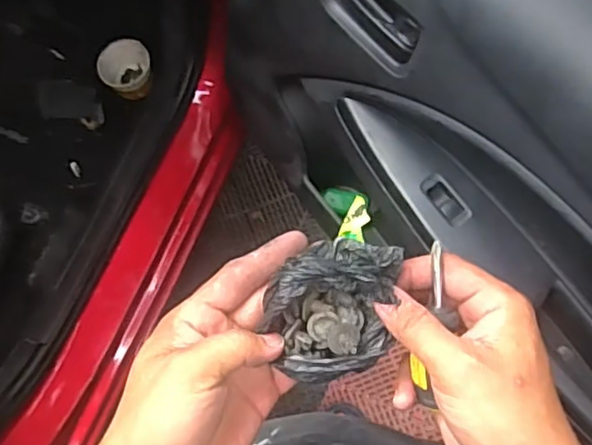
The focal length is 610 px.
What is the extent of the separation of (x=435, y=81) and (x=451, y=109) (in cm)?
2.9

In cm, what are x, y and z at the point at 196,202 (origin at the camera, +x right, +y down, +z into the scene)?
(-18.0, -3.6, 110.2)

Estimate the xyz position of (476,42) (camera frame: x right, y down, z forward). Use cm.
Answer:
(13.9, -13.8, 46.6)

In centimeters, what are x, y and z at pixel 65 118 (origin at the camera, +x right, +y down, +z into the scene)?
(-43.2, -19.4, 113.8)

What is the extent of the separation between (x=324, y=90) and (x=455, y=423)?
0.442 m

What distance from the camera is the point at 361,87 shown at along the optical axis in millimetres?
628

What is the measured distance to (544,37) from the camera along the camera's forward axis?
43.1 cm

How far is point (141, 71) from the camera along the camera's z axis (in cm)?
115.6

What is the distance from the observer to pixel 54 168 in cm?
112.4

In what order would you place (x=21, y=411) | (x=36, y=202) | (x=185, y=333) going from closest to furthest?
(x=185, y=333) → (x=21, y=411) → (x=36, y=202)

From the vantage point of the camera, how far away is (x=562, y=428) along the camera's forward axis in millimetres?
318

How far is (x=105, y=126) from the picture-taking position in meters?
1.136

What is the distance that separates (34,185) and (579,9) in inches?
35.82

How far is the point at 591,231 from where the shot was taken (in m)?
0.486

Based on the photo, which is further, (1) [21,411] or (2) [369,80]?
(1) [21,411]

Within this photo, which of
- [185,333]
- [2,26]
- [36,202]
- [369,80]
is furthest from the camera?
[2,26]

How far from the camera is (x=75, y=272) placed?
39.33 inches

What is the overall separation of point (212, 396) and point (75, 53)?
1011mm

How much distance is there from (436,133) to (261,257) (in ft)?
1.105

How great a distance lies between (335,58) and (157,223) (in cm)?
56.9

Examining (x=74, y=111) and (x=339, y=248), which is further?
(x=74, y=111)

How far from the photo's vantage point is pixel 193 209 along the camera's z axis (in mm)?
1097

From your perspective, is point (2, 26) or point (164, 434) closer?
point (164, 434)
